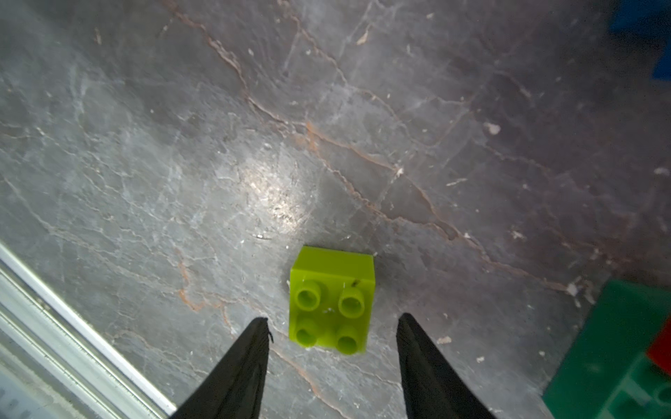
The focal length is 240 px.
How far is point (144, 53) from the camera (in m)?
0.091
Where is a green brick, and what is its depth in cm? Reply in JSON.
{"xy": [332, 293], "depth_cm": 8.6}
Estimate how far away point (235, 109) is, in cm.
9.3
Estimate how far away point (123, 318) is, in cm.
13.1
